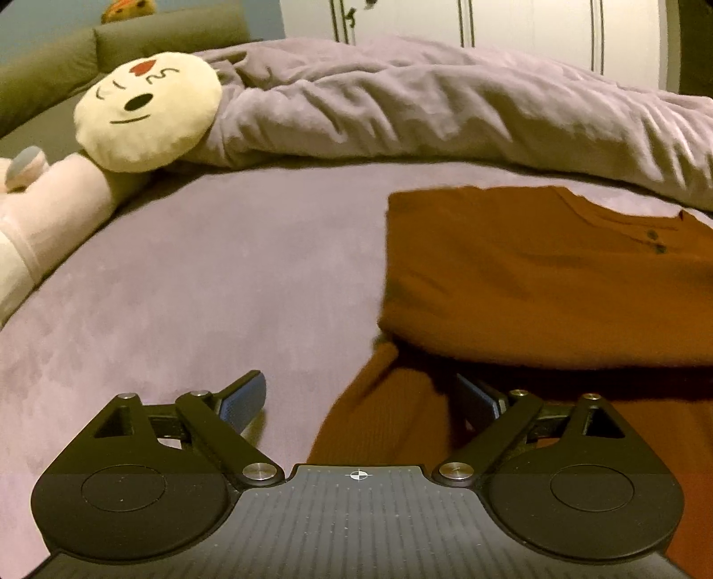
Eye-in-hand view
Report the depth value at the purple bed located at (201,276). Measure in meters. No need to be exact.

About 0.26 m

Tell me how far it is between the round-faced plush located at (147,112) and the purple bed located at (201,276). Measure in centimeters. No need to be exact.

About 32 cm

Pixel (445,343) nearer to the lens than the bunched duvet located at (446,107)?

Yes

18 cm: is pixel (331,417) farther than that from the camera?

No

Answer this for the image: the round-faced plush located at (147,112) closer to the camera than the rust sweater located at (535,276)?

No

